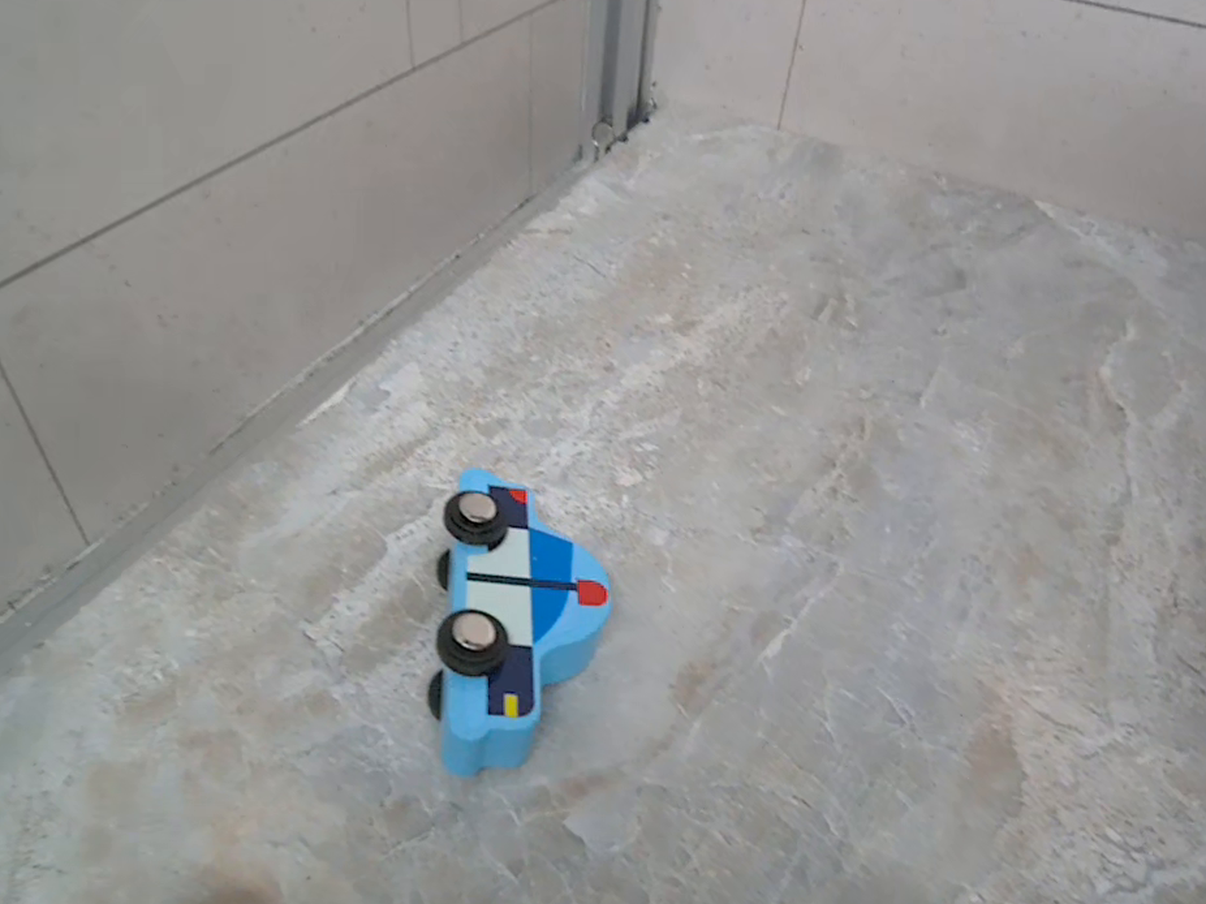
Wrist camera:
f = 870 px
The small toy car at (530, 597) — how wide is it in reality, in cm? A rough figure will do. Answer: roughly 4cm
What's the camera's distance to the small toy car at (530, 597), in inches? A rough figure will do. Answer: Depth: 8in.
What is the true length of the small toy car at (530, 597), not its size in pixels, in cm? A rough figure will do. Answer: close to 7cm
